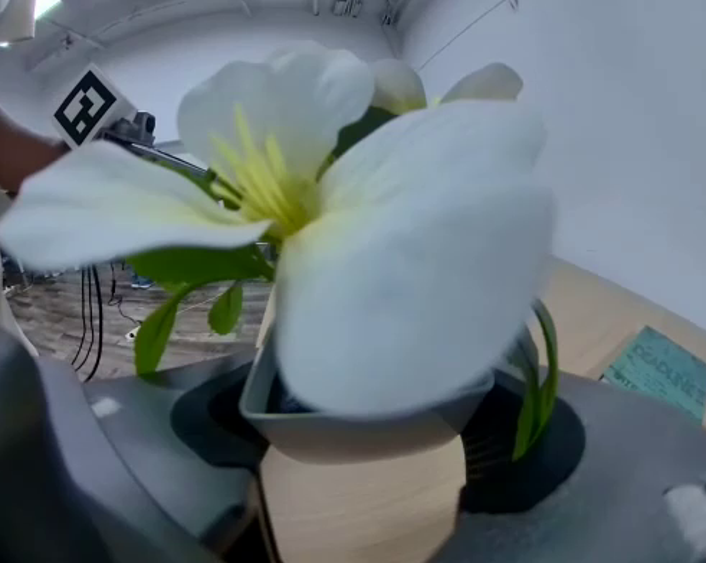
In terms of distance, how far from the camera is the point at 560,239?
65.1cm

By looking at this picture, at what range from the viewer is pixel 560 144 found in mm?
538

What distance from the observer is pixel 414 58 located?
1.40 m

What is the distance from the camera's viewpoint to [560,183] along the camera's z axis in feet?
1.94

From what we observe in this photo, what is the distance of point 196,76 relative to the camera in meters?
1.30

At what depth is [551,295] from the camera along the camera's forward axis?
41.5 centimetres

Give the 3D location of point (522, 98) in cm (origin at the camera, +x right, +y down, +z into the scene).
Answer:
(79.6, -83.3, 62.1)

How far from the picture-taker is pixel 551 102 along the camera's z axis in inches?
19.57

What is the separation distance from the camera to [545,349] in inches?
10.81

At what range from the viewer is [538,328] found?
321mm
